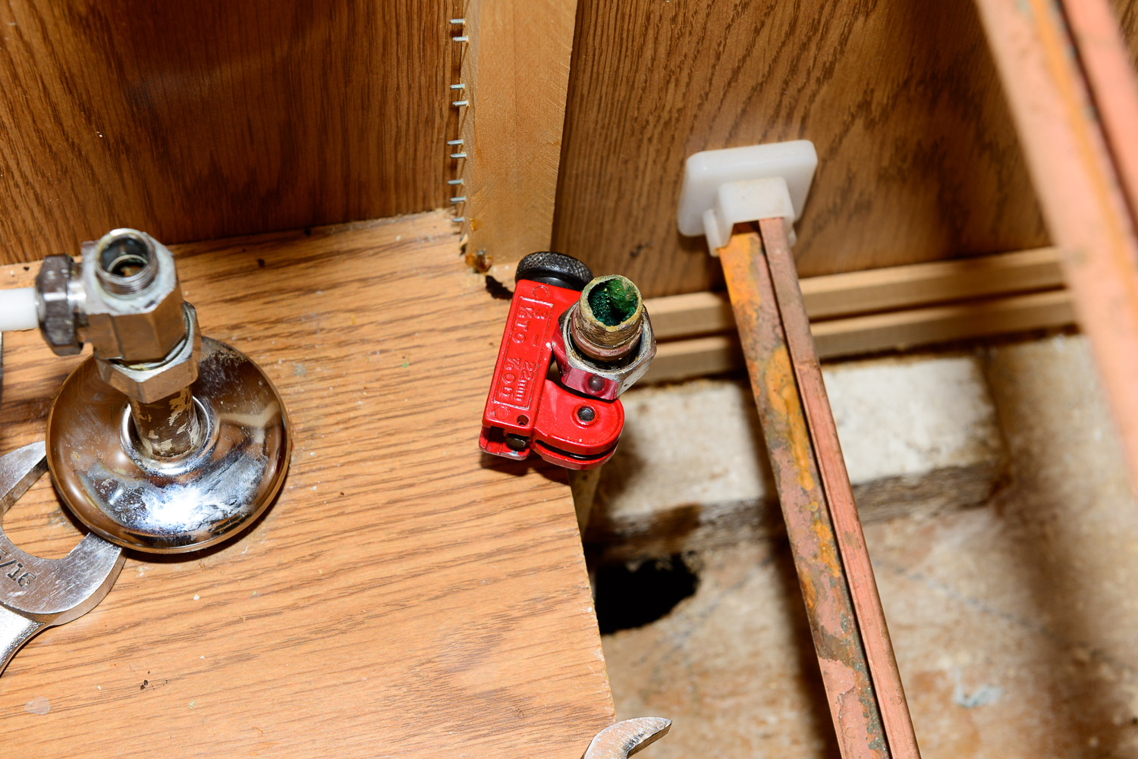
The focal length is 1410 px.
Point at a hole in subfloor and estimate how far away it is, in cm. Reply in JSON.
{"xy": [641, 592], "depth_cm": 56.3}
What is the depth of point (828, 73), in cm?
42.1
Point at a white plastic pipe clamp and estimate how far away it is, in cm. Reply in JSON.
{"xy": [744, 188], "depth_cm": 43.9}
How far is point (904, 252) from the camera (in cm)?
51.0
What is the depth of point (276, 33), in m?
0.34
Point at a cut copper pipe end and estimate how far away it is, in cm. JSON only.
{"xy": [608, 318], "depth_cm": 33.3}
